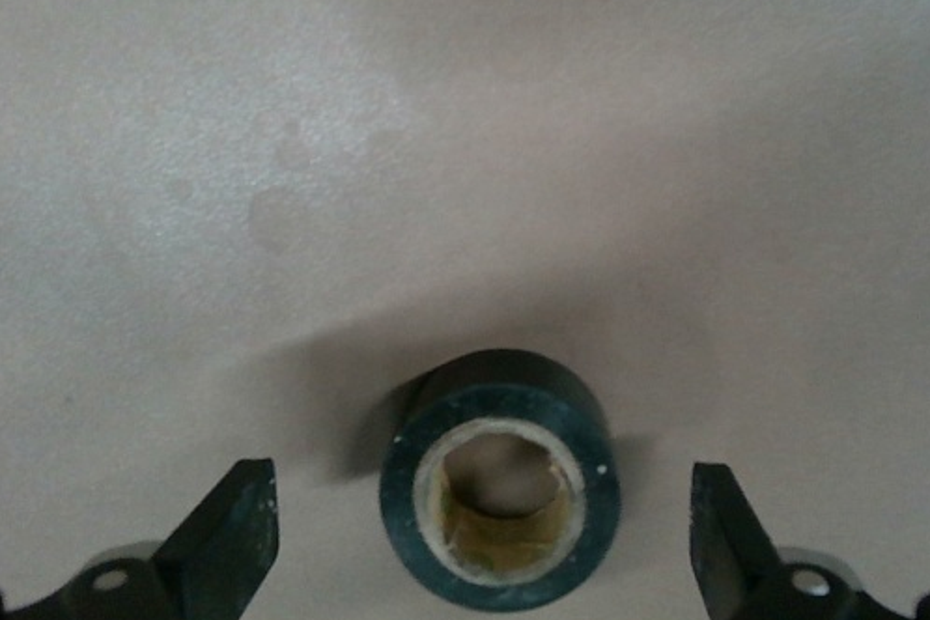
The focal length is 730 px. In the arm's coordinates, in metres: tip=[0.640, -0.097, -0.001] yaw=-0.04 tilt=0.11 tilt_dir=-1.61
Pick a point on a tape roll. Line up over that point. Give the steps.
Tape roll: pixel (499, 480)
Where the gripper would land: (483, 511)
Error right in the image ≈ 0.004 m
Error up in the image ≈ 0.006 m
Image right, in the arm's axes = (cos(yaw), sin(yaw)) = (cos(-0.04), sin(-0.04)) = (0.999, -0.040)
Image up, in the arm's axes = (-sin(yaw), cos(yaw)) = (0.040, 0.999)
Move = error right · image right + error up · image up = 0.004 · (0.999, -0.040) + 0.006 · (0.040, 0.999) = (0.004, 0.006) m
Target = tip + move = (0.640, -0.097) + (0.004, 0.006) = (0.644, -0.091) m
Length of the move = √(0.004² + 0.006²) = 0.007 m
Lined up before the move (within 0.02 m)? 0.007 < 0.02, so yes
